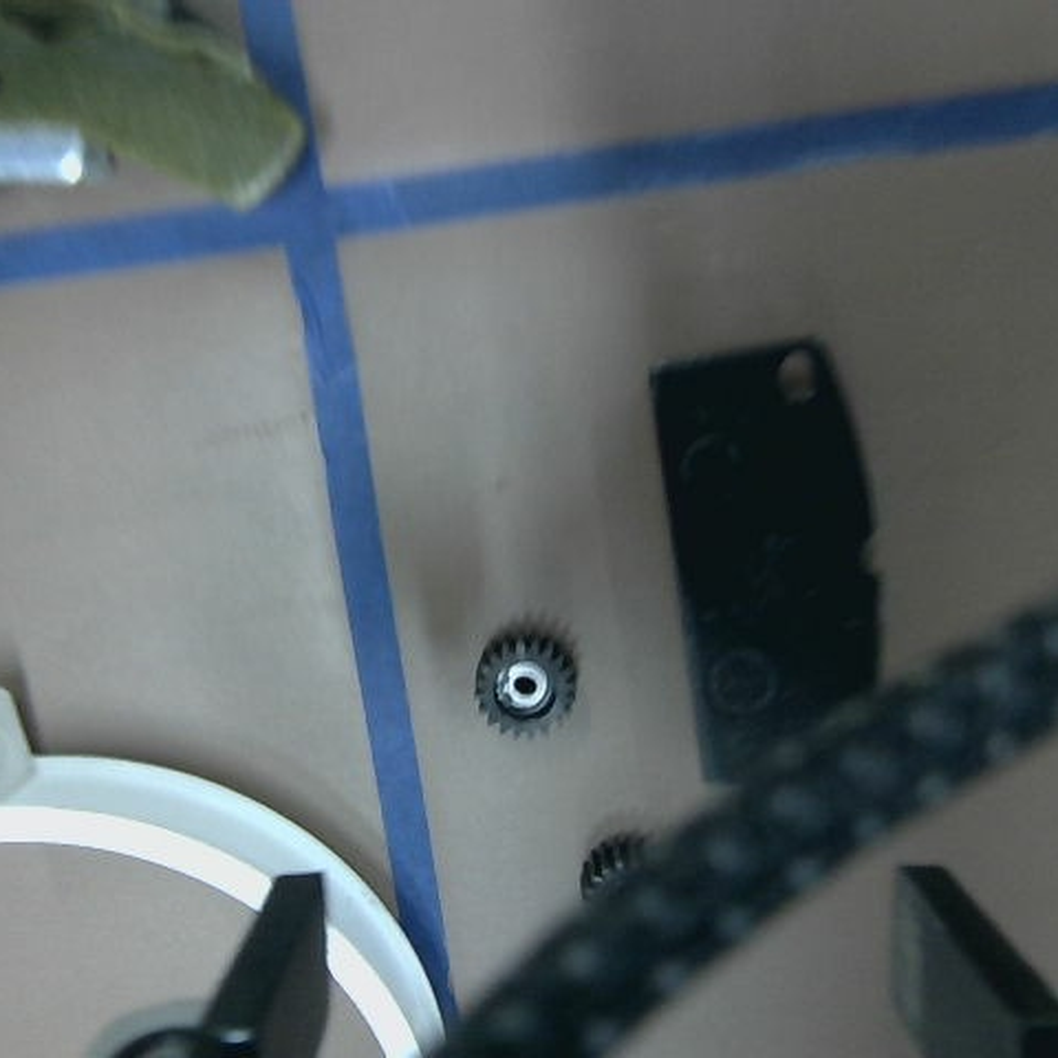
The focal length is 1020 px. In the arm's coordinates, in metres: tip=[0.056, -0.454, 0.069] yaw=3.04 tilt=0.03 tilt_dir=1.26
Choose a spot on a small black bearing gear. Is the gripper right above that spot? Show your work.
Small black bearing gear: pixel (527, 673)
Where the gripper would land: (605, 899)
Gap right in the image ≈ -0.013 m
Gap up in the image ≈ 0.020 m
Image right, in the arm's axes = (cos(yaw), sin(yaw)) = (cos(3.04), sin(3.04)) = (-0.995, 0.101)
Image up, in the arm's axes = (-sin(yaw), cos(yaw)) = (-0.101, -0.995)
Move = gap right * image right + gap up * image up = -0.013 * (-0.995, 0.101) + 0.020 * (-0.101, -0.995) = (0.011, -0.021) m
Goal = tip + move = (0.056, -0.454) + (0.011, -0.021) = (0.067, -0.475) m
Length of the move = sqrt(0.011^2 + (-0.021)^2) = 0.024 m
Lined up (within 0.02 m)? 0.024 >= 0.02, so no
